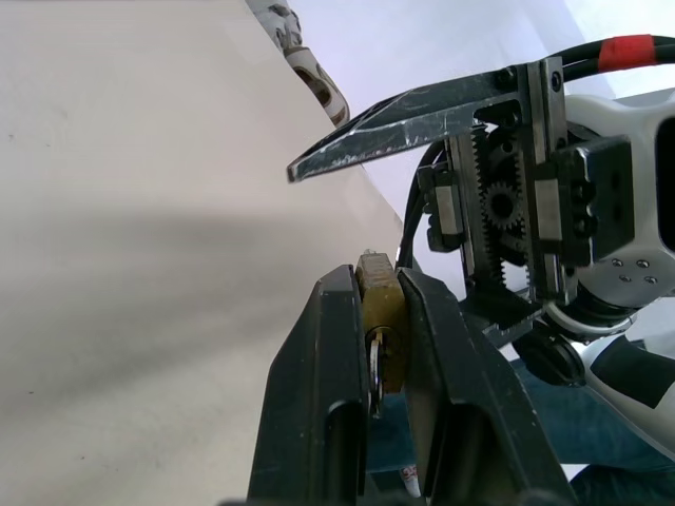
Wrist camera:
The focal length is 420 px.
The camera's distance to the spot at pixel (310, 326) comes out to 2.9 in.
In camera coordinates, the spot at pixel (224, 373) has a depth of 9.8 in.
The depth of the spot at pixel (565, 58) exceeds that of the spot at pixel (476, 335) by 2.3 in.
